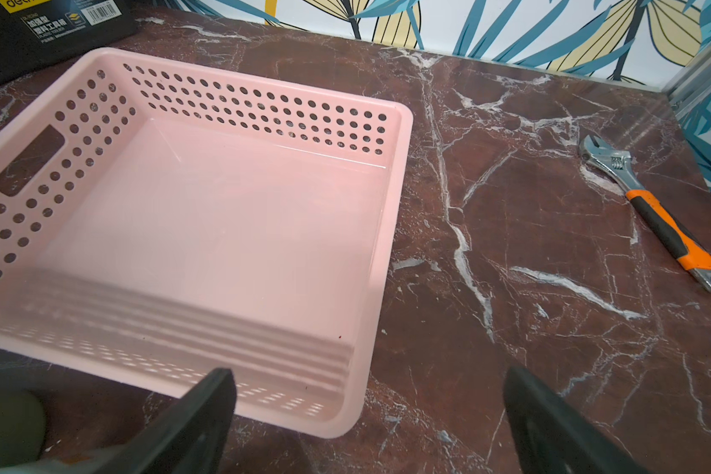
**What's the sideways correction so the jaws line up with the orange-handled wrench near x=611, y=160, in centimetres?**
Looks like 30.1 centimetres to the right.

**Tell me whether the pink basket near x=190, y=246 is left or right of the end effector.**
I'm going with left.

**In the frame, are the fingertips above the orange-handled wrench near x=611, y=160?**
No.

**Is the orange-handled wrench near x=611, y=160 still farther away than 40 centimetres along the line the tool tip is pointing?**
no

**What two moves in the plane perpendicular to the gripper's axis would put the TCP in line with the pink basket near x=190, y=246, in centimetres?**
Move the gripper 18.1 centimetres to the left and 6.4 centimetres down.

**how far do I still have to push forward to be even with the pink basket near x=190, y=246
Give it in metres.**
The pink basket near x=190, y=246: 0.182 metres.

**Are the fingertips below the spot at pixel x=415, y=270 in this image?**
Yes.

